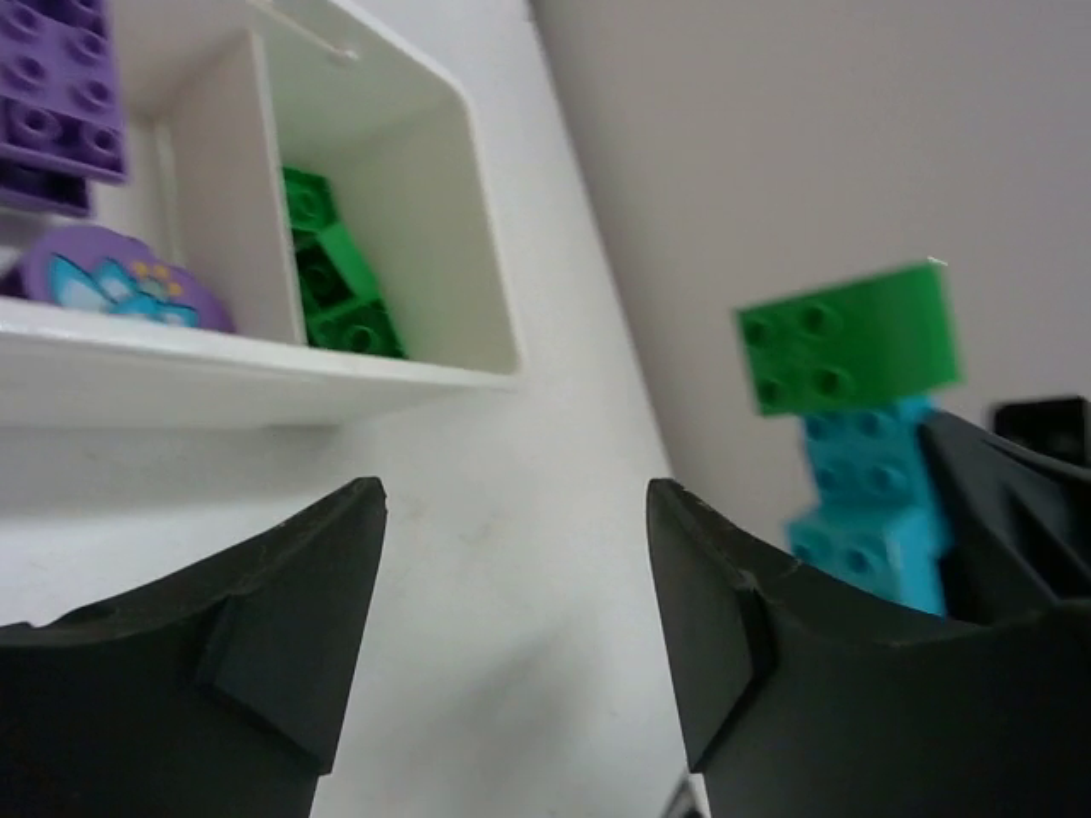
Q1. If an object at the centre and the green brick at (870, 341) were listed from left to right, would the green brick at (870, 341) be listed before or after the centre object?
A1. After.

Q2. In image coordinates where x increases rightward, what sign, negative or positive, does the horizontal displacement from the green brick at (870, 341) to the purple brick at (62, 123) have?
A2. Negative.

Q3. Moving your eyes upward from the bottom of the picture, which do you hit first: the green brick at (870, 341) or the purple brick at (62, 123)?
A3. The green brick.

